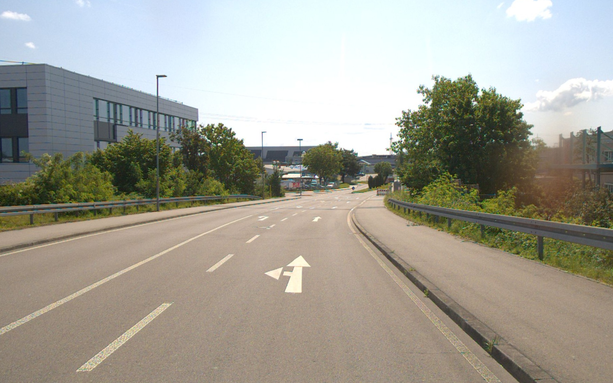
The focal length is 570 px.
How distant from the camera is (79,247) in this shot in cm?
1445

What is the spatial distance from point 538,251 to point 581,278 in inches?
129

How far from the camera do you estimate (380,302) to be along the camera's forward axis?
7.79m

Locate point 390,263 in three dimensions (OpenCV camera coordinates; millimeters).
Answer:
(1770, 1441, 11918)

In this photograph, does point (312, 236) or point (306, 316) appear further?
point (312, 236)

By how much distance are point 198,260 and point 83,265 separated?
2.26 metres

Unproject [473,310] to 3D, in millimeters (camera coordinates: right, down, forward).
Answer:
(1978, 1342, 6683)

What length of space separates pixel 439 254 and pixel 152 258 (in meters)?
6.23

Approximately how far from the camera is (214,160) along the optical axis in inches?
2411

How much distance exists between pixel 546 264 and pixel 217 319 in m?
6.28

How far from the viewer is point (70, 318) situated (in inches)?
261

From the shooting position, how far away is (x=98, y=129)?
61962mm

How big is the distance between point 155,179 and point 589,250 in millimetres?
32845

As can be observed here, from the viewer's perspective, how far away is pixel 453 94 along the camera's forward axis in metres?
36.7

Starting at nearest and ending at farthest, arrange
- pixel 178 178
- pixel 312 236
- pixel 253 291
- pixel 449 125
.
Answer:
pixel 253 291 < pixel 312 236 < pixel 449 125 < pixel 178 178

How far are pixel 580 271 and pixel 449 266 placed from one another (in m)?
2.19

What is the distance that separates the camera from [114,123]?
216 feet

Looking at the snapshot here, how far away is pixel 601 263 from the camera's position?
30.4 ft

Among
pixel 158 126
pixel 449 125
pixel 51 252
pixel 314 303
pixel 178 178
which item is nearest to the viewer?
pixel 314 303

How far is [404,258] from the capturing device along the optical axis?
11711 millimetres

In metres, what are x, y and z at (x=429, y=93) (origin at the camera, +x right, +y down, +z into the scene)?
(8.07, -6.11, 37.08)

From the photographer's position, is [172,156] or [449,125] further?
[172,156]

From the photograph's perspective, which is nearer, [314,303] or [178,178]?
[314,303]
